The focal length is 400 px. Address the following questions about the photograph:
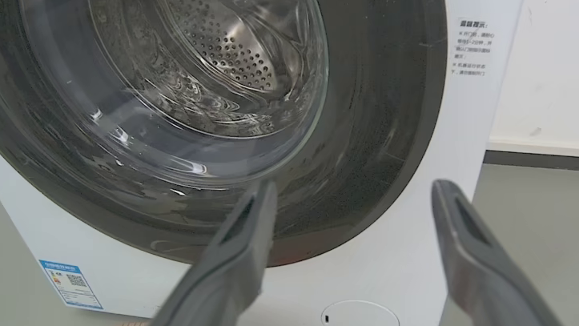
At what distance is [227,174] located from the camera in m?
0.468

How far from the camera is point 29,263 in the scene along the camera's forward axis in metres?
0.887

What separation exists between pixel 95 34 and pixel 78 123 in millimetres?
101

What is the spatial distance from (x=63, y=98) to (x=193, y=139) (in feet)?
0.467

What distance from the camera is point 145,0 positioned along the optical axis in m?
0.435

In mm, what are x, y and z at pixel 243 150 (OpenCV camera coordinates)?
(-52, -14, 468)

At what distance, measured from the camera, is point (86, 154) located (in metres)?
0.490

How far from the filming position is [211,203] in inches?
18.58

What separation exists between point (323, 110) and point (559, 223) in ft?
2.436

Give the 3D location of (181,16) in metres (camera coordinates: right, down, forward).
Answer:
(-0.112, -0.153, 0.435)

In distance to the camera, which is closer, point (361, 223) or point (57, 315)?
point (361, 223)

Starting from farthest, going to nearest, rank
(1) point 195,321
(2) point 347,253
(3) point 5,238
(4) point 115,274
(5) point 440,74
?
(3) point 5,238, (4) point 115,274, (2) point 347,253, (5) point 440,74, (1) point 195,321

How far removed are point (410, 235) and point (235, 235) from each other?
40.5 cm

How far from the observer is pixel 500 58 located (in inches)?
12.81

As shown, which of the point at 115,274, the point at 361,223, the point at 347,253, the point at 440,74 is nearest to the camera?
the point at 440,74

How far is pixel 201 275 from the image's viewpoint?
0.291 ft

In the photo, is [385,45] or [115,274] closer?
[385,45]

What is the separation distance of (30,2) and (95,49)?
7.1 centimetres

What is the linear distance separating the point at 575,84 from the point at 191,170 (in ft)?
3.025

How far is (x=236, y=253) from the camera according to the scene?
0.095 metres

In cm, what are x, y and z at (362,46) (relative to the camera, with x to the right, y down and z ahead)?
(5.9, -9.5, 32.2)

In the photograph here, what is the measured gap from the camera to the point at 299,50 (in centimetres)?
40.4

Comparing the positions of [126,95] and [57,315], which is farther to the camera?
[57,315]
